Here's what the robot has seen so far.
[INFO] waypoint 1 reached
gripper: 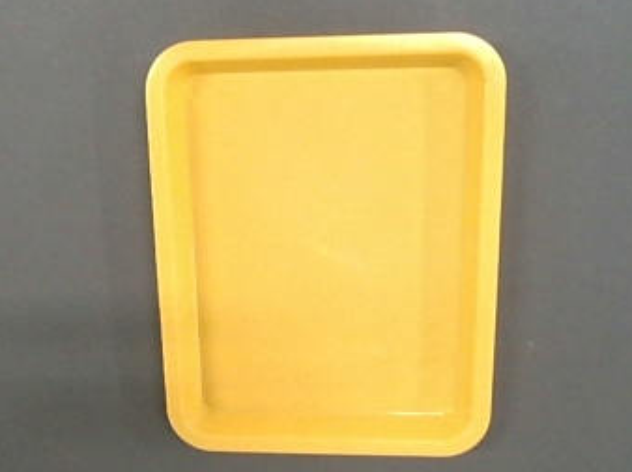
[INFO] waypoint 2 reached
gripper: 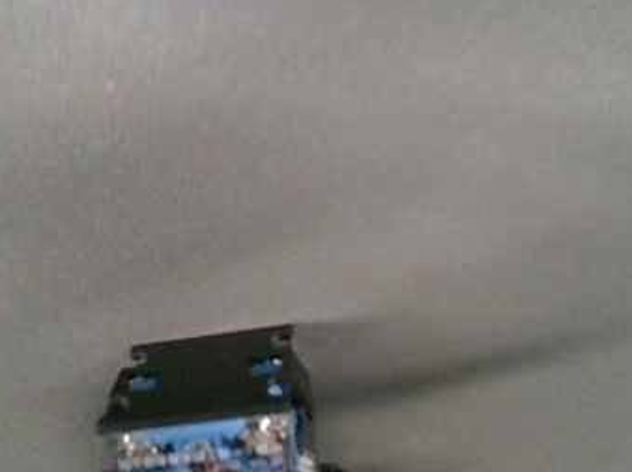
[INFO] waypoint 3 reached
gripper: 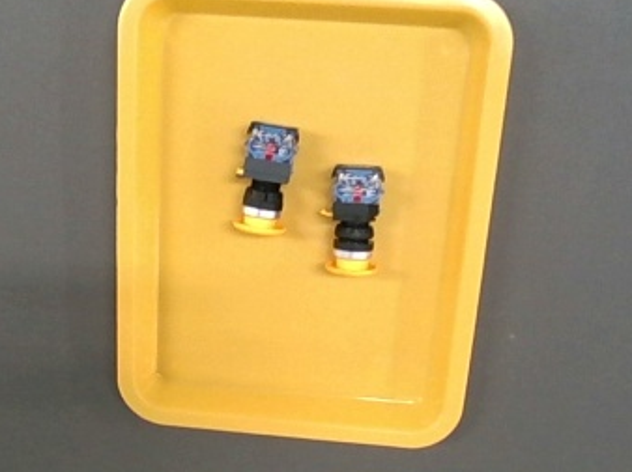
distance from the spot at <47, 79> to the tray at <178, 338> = 22 cm.
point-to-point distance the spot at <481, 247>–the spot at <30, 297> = 35 cm.
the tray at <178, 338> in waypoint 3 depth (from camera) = 57 cm.
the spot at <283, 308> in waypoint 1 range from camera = 60 cm.
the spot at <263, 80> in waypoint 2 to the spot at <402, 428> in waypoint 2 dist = 8 cm.
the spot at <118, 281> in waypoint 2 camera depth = 13 cm.
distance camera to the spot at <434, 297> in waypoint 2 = 14 cm.
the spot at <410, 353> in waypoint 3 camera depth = 57 cm.
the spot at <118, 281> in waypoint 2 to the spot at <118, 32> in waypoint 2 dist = 4 cm.
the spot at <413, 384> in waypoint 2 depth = 15 cm.
